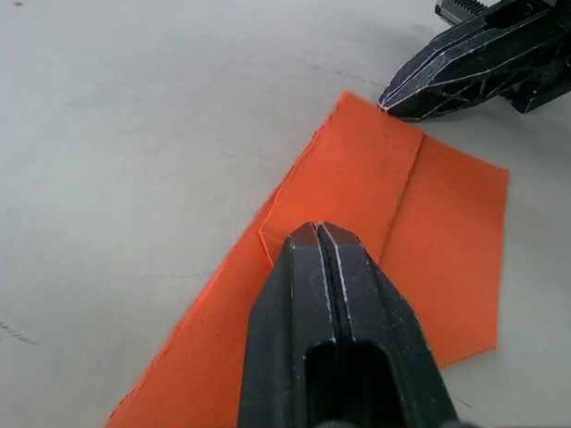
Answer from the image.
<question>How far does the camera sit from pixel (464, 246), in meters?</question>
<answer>roughly 0.114 meters</answer>
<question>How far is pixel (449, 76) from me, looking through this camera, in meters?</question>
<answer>roughly 0.139 meters</answer>
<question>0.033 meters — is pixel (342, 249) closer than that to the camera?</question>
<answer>no</answer>
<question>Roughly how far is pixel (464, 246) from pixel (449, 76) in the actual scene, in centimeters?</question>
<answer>roughly 6.9 centimeters</answer>
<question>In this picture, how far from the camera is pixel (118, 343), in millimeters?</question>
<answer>roughly 86 millimeters</answer>
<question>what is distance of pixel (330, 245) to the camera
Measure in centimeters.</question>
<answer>roughly 7.6 centimeters</answer>
